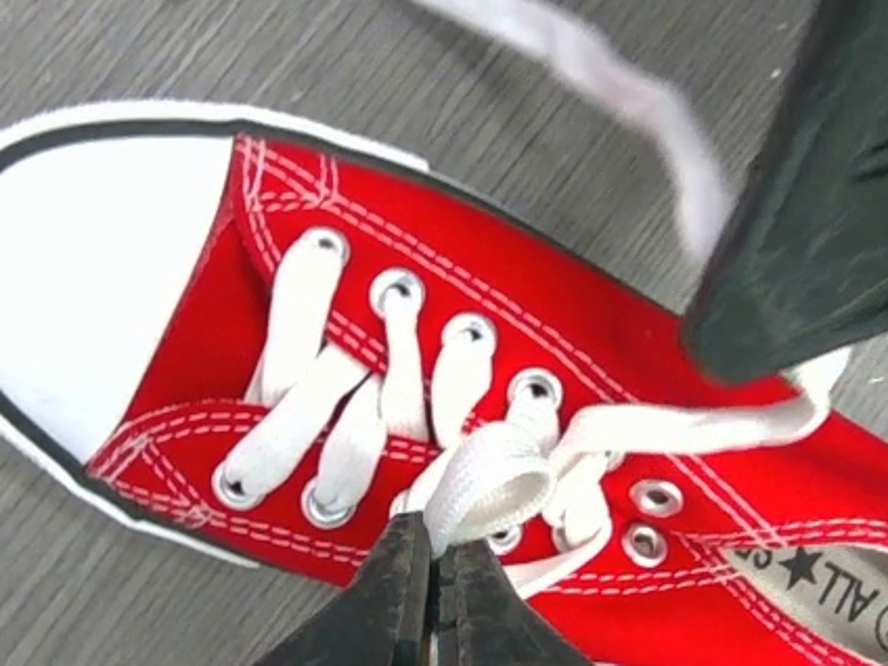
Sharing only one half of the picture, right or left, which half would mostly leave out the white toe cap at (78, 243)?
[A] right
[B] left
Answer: A
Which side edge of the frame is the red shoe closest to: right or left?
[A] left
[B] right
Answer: A
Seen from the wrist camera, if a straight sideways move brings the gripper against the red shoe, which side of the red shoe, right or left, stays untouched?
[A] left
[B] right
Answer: A
